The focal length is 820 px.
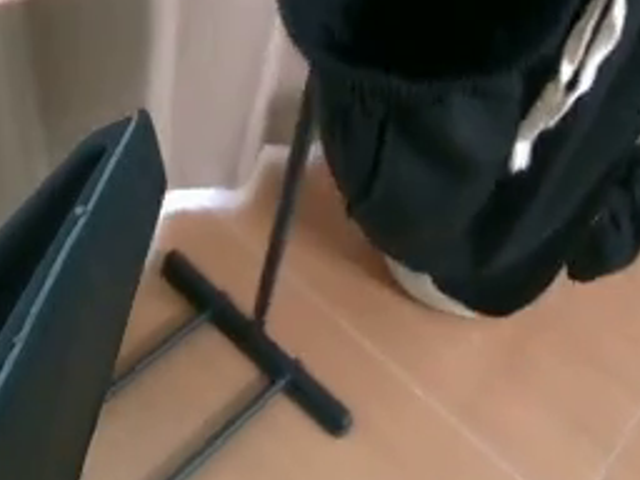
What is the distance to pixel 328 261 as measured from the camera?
1.426m

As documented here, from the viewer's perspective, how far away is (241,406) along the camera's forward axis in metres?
1.247

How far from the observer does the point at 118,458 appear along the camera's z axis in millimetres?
1183

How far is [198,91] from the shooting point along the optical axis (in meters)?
1.219

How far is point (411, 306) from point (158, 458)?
469 millimetres

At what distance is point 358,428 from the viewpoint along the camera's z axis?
1.254 m

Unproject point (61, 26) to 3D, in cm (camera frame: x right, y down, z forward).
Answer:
(-28.9, -24.3, 94.0)

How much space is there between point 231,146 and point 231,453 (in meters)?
0.472

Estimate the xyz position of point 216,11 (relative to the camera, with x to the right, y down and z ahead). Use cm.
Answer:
(-13.7, -30.9, 110.0)

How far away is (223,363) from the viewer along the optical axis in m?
1.289

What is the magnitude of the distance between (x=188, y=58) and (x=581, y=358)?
31.95 inches

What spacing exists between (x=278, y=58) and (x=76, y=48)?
0.346m

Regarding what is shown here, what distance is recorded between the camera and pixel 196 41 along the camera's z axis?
1.137 metres

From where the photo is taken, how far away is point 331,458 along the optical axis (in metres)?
1.224

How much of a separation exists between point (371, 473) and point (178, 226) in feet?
1.691

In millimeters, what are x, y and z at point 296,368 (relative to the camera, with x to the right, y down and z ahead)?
(-32, 192, 1271)

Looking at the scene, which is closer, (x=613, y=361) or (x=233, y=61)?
(x=233, y=61)

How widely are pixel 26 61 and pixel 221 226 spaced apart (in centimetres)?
52.8

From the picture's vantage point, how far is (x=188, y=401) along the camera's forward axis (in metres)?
1.246
